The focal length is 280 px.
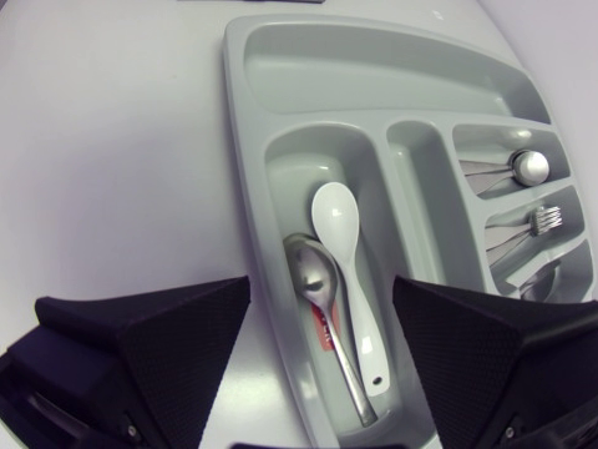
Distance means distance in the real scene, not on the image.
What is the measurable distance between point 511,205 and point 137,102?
29.7 cm

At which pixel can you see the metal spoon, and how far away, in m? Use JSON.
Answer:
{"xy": [315, 286], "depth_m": 0.147}

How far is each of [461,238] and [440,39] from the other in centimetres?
16.9

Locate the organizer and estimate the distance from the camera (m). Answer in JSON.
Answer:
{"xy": [244, 149], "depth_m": 0.126}

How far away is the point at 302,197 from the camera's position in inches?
6.34

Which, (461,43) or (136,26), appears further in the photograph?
(461,43)

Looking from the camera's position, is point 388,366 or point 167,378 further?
point 388,366

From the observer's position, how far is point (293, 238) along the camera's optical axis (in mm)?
153

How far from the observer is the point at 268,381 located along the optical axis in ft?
0.449

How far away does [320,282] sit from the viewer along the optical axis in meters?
0.149

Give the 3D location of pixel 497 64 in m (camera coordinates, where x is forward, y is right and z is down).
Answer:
(0.212, 0.210, -0.172)

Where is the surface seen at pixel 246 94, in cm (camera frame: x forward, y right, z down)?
(13.2, -2.8, -6.5)

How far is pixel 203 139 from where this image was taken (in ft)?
0.507

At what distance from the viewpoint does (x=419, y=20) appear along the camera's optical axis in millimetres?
264

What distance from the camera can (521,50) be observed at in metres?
0.367

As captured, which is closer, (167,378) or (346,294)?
(167,378)

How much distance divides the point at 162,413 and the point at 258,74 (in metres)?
0.189

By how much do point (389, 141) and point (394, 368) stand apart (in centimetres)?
13.6

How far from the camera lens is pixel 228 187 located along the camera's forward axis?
0.503ft
